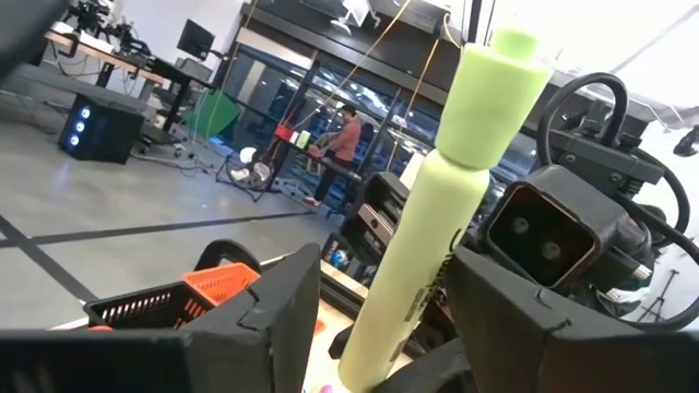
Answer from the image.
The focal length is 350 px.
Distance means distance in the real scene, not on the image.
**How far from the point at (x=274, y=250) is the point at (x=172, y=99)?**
241 cm

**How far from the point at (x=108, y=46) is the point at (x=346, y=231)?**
362 cm

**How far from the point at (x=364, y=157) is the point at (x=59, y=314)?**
341 cm

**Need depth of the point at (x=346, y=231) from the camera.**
24 cm

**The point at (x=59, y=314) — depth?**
138 cm

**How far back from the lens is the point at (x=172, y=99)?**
408 cm

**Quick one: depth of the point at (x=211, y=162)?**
438 cm

